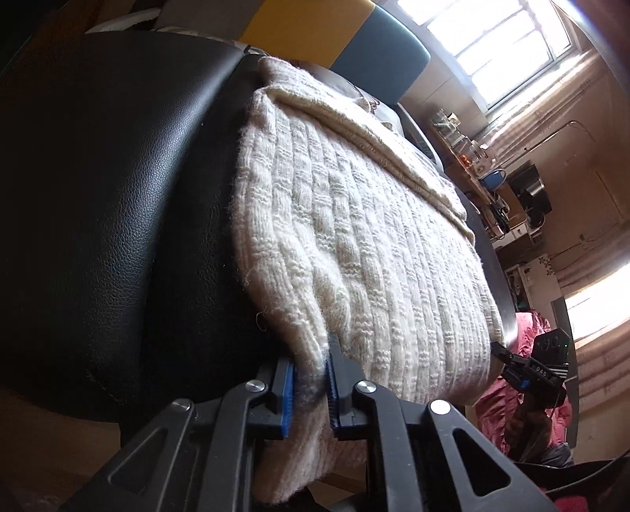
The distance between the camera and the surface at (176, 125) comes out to 0.145m.
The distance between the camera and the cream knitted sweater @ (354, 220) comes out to 0.177m.
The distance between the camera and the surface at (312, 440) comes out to 0.099m.
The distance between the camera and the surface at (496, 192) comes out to 1.671m.
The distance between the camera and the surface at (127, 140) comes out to 0.113m.
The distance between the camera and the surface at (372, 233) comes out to 0.182m.
